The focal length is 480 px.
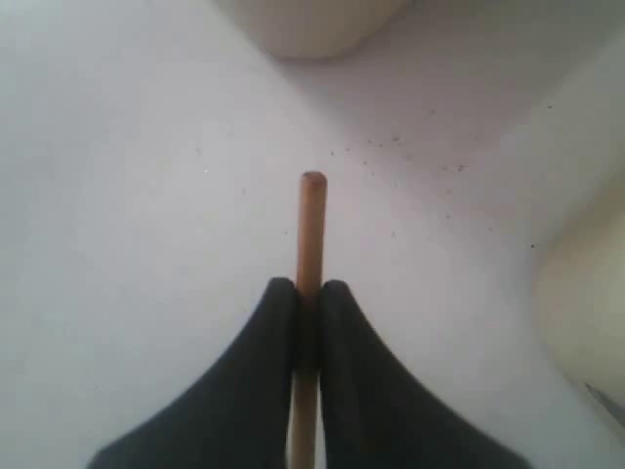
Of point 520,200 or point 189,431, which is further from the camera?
point 520,200

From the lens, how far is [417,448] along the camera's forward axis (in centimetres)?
6.4

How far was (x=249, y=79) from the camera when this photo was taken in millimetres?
271

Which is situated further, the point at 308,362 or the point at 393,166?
the point at 393,166

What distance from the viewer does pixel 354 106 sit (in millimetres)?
261

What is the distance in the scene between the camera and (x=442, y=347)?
0.733 ft

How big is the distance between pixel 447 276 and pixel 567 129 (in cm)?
10.0

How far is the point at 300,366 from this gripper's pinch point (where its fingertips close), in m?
0.007

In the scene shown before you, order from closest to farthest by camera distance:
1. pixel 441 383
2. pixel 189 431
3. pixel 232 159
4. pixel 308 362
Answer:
pixel 189 431
pixel 308 362
pixel 441 383
pixel 232 159

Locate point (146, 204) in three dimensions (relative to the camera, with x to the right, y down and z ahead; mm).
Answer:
(-87, -4, 257)

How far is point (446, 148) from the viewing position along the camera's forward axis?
25.0 centimetres

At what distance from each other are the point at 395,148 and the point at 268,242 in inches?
3.26

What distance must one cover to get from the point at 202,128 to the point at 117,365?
0.129 metres

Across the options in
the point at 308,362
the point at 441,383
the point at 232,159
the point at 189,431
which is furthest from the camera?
the point at 232,159

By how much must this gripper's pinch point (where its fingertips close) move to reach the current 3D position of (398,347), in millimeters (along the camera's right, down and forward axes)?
(42, 31, 106)

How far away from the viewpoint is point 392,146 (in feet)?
0.831

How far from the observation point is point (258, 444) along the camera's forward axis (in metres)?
0.067

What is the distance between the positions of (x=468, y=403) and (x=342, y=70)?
0.178m

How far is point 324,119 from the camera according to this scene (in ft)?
0.855

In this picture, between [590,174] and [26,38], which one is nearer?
[590,174]

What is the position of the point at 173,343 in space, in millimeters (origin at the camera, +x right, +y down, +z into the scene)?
(-67, 64, 236)

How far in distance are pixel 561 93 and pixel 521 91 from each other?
20 millimetres

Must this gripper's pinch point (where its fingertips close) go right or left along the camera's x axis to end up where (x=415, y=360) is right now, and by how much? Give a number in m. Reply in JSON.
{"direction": "right", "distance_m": 0.049}

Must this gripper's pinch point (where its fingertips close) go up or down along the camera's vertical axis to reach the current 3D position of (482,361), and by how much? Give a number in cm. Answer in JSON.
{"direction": "down", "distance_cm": 3.6}

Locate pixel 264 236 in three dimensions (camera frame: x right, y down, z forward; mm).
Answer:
(-24, 13, 246)

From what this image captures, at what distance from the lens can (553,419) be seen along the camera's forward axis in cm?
21.1

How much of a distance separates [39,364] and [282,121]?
17.3 centimetres
